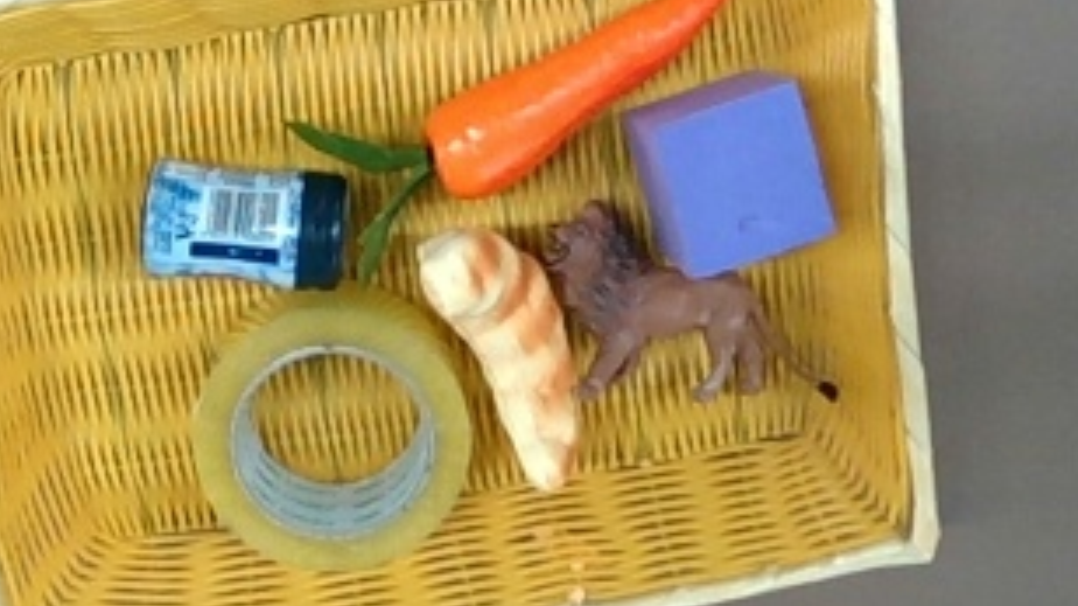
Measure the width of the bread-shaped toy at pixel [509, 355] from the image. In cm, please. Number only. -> 3.9
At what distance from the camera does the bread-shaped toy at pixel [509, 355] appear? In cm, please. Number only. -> 53.8
